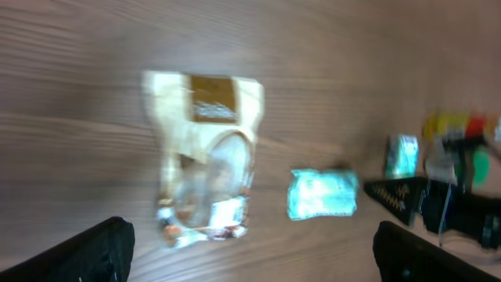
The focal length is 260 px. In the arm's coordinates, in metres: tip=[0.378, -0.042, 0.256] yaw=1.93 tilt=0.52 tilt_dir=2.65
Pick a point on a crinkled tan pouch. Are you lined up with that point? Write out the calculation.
Crinkled tan pouch: at (206, 109)
Going straight down, the gripper lands at: (173, 146)
Gap right in the image ≈ 0.039 m
Gap up in the image ≈ 0.046 m
Image right, in the arm's axes = (cos(yaw), sin(yaw)) = (cos(1.93), sin(1.93)) = (-0.352, 0.936)
Image up, in the arm's axes = (-sin(yaw), cos(yaw)) = (-0.936, -0.352)
Move = gap right × image right + gap up × image up = 0.039 × (-0.352, 0.936) + 0.046 × (-0.936, -0.352) = (-0.057, 0.020) m
Target = tip + move = (0.378, -0.042) + (-0.057, 0.020) = (0.321, -0.022) m
Distance to move = √((-0.057)² + 0.020²) = 0.060 m
Lined up (within 0.02 m)? 0.060 ≥ 0.02, so no
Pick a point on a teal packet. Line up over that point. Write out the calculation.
Teal packet: at (322, 190)
Going straight down, the gripper lands at: (173, 146)
Gap right in the image ≈ 0.235 m
Gap up in the image ≈ -0.084 m
Image right, in the arm's axes = (cos(yaw), sin(yaw)) = (cos(1.93), sin(1.93)) = (-0.352, 0.936)
Image up, in the arm's axes = (-sin(yaw), cos(yaw)) = (-0.936, -0.352)
Move = gap right × image right + gap up × image up = 0.235 × (-0.352, 0.936) + (-0.084) × (-0.936, -0.352) = (-0.004, 0.250) m
Target = tip + move = (0.378, -0.042) + (-0.004, 0.250) = (0.374, 0.208) m
Distance to move = √((-0.004)² + 0.250²) = 0.250 m
Lined up before the move (within 0.02 m)? 0.250 ≥ 0.02, so no
